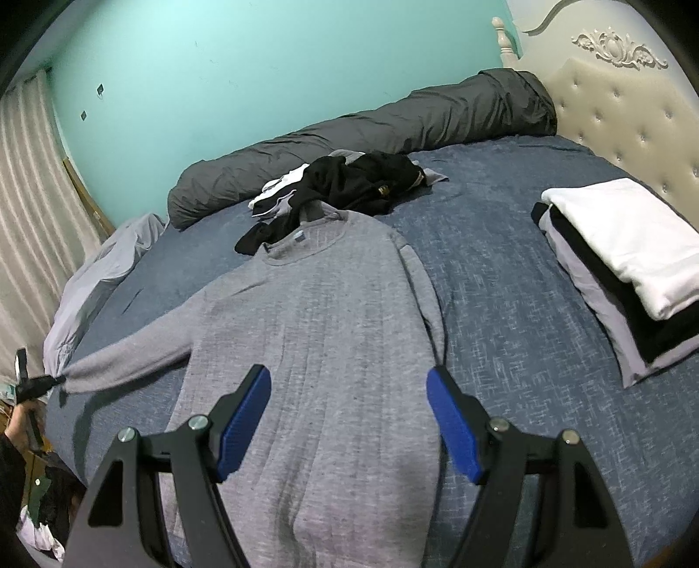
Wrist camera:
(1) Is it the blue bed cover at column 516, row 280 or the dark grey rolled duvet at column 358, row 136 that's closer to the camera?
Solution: the blue bed cover
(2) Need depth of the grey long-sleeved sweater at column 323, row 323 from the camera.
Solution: approximately 35.7cm
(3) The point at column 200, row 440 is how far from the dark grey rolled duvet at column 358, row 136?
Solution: approximately 98.5cm
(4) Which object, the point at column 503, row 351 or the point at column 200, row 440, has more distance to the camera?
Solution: the point at column 503, row 351
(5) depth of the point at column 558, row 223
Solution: approximately 30.7cm
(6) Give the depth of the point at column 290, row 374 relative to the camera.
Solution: approximately 31.7cm
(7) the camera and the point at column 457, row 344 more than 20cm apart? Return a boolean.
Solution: true
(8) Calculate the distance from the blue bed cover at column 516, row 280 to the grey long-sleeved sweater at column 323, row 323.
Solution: approximately 27.8cm
